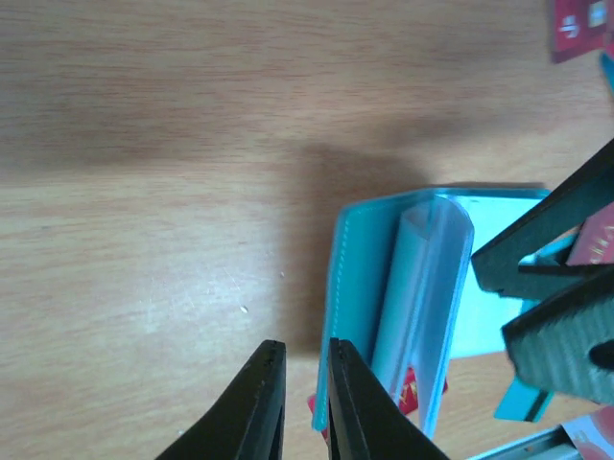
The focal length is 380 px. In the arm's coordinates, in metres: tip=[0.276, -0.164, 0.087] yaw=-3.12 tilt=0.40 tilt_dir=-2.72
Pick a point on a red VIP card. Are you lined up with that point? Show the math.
Red VIP card: pixel (578, 19)
Spot straight below the gripper: (242, 252)
Offset right in the picture ≈ 0.173 m
Offset up in the picture ≈ 0.105 m
Picture right, in the arm's axes = (cos(yaw), sin(yaw)) = (cos(-3.12), sin(-3.12)) = (-1.000, -0.022)
Picture up, in the arm's axes = (-sin(yaw), cos(yaw)) = (0.022, -1.000)
Move = offset right × picture right + offset up × picture up = 0.173 × (-1.000, -0.022) + 0.105 × (0.022, -1.000) = (-0.171, -0.109) m
Goal = tip + move = (0.276, -0.164) + (-0.171, -0.109) = (0.105, -0.273) m
Distance to move = √((-0.171)² + (-0.109)²) = 0.203 m
Lined up (within 0.02 m)? 0.203 ≥ 0.02, so no
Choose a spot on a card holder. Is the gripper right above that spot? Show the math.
Card holder: pixel (413, 237)
Spot straight below the gripper: (242, 252)
Offset right in the picture ≈ 0.058 m
Offset up in the picture ≈ 0.014 m
Picture right, in the arm's axes = (cos(yaw), sin(yaw)) = (cos(-3.12), sin(-3.12)) = (-1.000, -0.022)
Picture up, in the arm's axes = (-sin(yaw), cos(yaw)) = (0.022, -1.000)
Move = offset right × picture right + offset up × picture up = 0.058 × (-1.000, -0.022) + 0.014 × (0.022, -1.000) = (-0.058, -0.015) m
Goal = tip + move = (0.276, -0.164) + (-0.058, -0.015) = (0.218, -0.179) m
Distance to move = √((-0.058)² + (-0.015)²) = 0.060 m
Lined up (within 0.02 m)? 0.060 ≥ 0.02, so no
